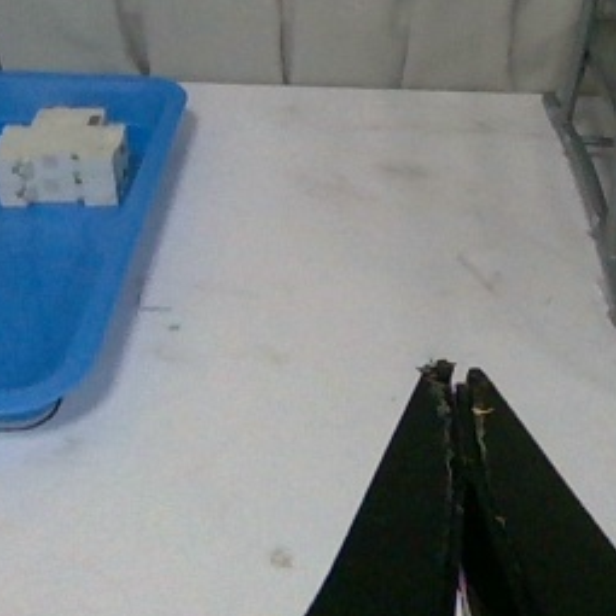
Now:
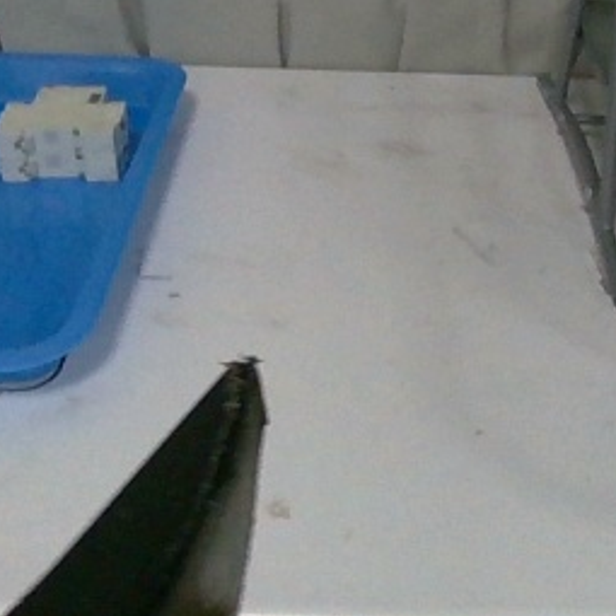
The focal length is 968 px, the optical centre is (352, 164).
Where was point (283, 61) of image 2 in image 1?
[285, 79]
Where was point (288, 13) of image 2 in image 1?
[290, 30]
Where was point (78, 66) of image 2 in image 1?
[77, 86]
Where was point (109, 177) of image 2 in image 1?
[109, 202]
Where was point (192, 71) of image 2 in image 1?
[192, 89]
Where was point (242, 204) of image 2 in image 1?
[243, 230]
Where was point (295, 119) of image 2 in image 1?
[298, 140]
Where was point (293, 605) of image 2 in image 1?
out of view
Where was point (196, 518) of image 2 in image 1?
on the gripper
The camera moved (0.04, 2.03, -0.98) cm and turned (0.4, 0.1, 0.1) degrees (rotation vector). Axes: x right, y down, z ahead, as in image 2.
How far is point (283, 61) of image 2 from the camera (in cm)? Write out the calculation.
In image 1: (285, 79)
Lens distortion: small
Without the rotation = (285, 79) rotated by (-0.4, -0.1, -0.1) degrees = (283, 86)
Shift in y = 86 − 61 = 25 px
Pixels from centre = 86 − 164 = -78 px
Depth = (focal length × move down − pixels from centre × move ahead) ÷ shift = (968 × 2.03 − (-78) × (-0.98)) ÷ 25 = (1965.04 − 76.44) ÷ 25 = 1888.6 ÷ 25 = 75.5 cm
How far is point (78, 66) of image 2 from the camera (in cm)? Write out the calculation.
In image 1: (77, 86)
Lens distortion: small
Without the rotation = (77, 86) rotated by (-0.4, -0.1, -0.1) degrees = (75, 93)
Shift in y = 93 − 66 = 27 px
Pixels from centre = 93 − 164 = -71 px
Depth = (focal length × move down − pixels from centre × move ahead) ÷ shift = (968 × 2.03 − (-71) × (-0.98)) ÷ 27 = (1965.04 − 69.58) ÷ 27 = 1895.46 ÷ 27 = 70.2 cm
